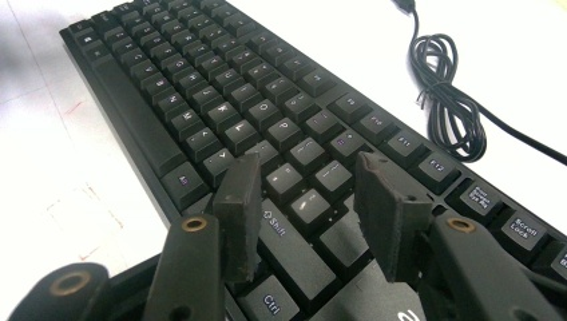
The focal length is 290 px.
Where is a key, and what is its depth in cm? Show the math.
Location: (300, 268)
Edge pixels: (274, 268), (306, 241)
Apparent size = √((306 − 274)² + (268 − 241)²) = 42 px
True size ≈ 1.7 cm
Depth = focal length × true size / apparent size = 290 × 1.7 / 42 = 11.7 cm
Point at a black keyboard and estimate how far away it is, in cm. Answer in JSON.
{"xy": [213, 94], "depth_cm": 17.6}
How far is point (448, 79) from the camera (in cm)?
19.5
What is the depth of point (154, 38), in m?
0.21
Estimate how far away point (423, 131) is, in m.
0.18
